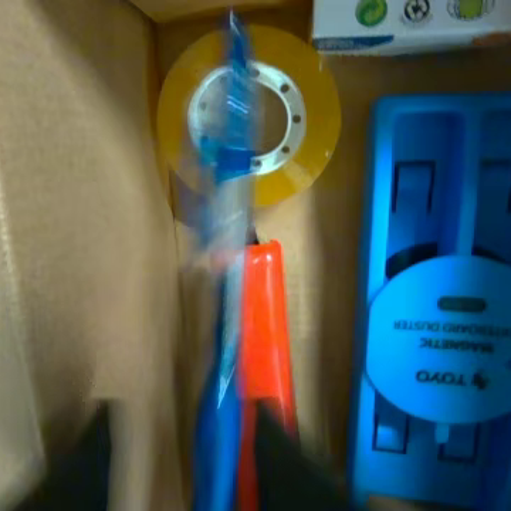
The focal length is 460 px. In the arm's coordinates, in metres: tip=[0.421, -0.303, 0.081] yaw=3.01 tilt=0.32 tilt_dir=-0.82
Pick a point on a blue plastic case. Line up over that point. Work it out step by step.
Blue plastic case: pixel (473, 182)
Where the gripper would land: (227, 323)
Gap right in the image ≈ 0.068 m
Gap up in the image ≈ 0.045 m
Image right, in the arm's axes = (cos(yaw), sin(yaw)) = (cos(3.01), sin(3.01)) = (-0.991, 0.131)
Image up, in the arm's axes = (-sin(yaw), cos(yaw)) = (-0.131, -0.991)
Move = gap right * image right + gap up * image up = 0.068 * (-0.991, 0.131) + 0.045 * (-0.131, -0.991) = (-0.073, -0.036) m
Goal = tip + move = (0.421, -0.303) + (-0.073, -0.036) = (0.348, -0.339) m
Length of the move = sqrt((-0.073)^2 + (-0.036)^2) = 0.081 m
Lined up to begin with (within 0.02 m)? 0.081 >= 0.02, so no
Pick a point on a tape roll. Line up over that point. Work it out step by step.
Tape roll: pixel (287, 70)
Where the gripper would land: (227, 323)
Gap right in the image ≈ 0.013 m
Gap up in the image ≈ 0.076 m
Image right, in the arm's axes = (cos(yaw), sin(yaw)) = (cos(3.01), sin(3.01)) = (-0.991, 0.131)
Image up, in the arm's axes = (-sin(yaw), cos(yaw)) = (-0.131, -0.991)
Move = gap right * image right + gap up * image up = 0.013 * (-0.991, 0.131) + 0.076 * (-0.131, -0.991) = (-0.023, -0.074) m
Goal = tip + move = (0.421, -0.303) + (-0.023, -0.074) = (0.398, -0.377) m
Length of the move = sqrt((-0.023)^2 + (-0.074)^2) = 0.077 m
Lined up to begin with (within 0.02 m)? 0.077 >= 0.02, so no
